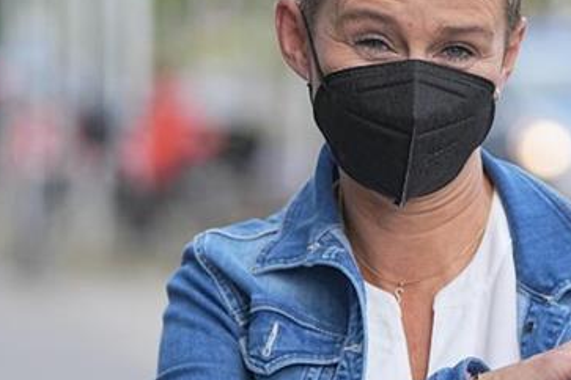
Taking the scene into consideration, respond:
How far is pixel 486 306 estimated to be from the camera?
2247 millimetres

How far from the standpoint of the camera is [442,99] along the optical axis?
85.6 inches

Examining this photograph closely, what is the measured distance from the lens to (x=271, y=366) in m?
2.18

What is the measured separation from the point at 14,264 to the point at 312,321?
13623 millimetres

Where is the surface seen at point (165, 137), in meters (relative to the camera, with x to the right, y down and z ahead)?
(-0.86, -0.38, 15.28)

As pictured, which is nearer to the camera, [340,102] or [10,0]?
[340,102]

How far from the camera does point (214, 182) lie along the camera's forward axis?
15886 mm

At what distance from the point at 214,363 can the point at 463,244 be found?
1.00 ft

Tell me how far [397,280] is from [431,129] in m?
0.18

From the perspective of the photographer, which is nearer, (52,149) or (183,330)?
(183,330)

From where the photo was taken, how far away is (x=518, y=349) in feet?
7.16

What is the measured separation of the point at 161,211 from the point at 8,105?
5297mm

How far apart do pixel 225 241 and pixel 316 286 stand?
0.38ft

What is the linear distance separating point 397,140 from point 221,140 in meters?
14.1

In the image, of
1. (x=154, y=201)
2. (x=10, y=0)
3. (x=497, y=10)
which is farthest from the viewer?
(x=10, y=0)

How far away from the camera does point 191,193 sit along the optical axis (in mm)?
15717

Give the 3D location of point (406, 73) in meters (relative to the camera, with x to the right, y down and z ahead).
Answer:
(0.13, -0.12, 2.17)

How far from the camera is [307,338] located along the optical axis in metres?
2.20

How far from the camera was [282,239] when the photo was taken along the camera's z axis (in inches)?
89.8

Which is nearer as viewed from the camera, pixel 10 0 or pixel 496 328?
pixel 496 328

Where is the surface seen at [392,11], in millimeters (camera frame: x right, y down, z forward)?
(109, -182, 2142)

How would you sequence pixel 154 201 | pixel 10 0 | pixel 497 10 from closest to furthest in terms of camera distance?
pixel 497 10, pixel 154 201, pixel 10 0

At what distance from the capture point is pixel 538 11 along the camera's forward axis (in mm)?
32734
